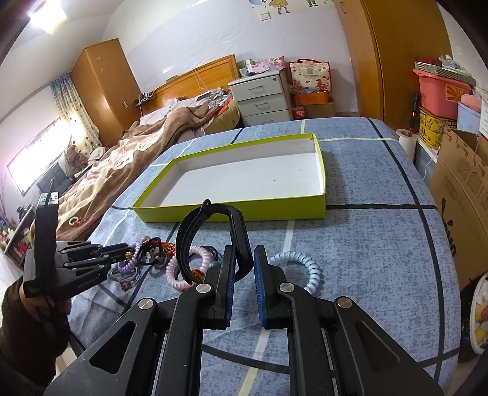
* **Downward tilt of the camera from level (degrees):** 38
